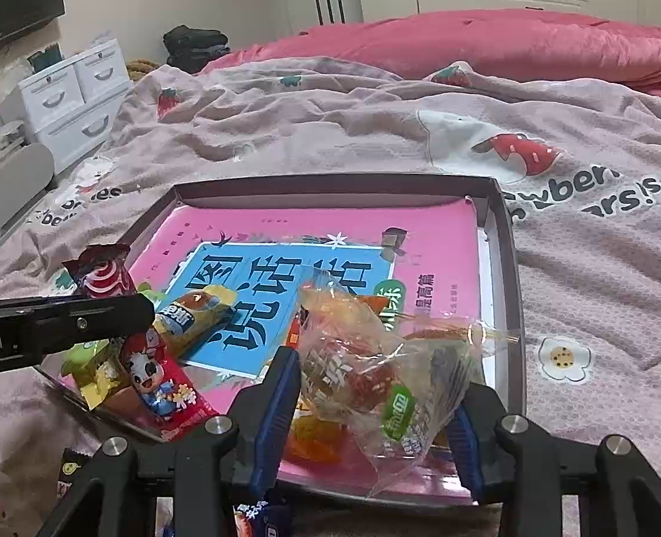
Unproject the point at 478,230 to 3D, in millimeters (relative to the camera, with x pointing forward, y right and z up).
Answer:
(236, 103, 26)

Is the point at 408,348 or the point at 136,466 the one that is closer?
the point at 136,466

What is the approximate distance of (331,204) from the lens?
30.0cm

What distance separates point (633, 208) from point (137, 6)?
2.39 metres

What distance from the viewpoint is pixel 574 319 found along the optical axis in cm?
16.9

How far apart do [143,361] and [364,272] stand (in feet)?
0.48

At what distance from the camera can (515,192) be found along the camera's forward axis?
265 millimetres

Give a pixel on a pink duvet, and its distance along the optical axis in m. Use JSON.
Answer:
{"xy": [548, 45], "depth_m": 0.475}

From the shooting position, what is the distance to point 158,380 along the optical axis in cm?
15.6

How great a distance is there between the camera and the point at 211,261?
280mm

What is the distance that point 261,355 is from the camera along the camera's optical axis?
0.657ft

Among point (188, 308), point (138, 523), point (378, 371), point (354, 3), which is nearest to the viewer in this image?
point (138, 523)

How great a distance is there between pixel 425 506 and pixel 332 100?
19.48 inches

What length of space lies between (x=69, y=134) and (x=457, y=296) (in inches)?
59.88

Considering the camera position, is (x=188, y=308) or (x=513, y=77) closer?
(x=188, y=308)

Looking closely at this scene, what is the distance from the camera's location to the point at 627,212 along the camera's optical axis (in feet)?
0.65

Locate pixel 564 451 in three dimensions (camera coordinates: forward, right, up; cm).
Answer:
(6.5, 5.4, -4.5)

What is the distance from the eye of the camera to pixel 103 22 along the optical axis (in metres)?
1.31
